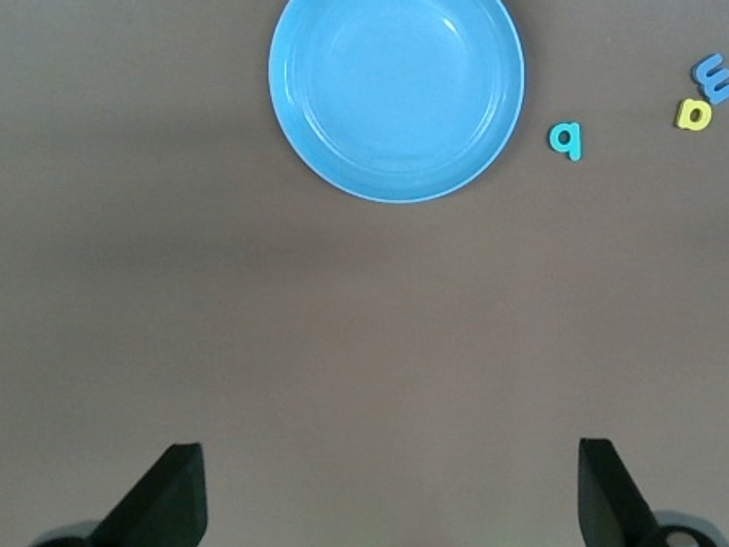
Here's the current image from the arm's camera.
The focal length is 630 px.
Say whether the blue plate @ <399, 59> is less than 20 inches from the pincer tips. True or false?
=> True
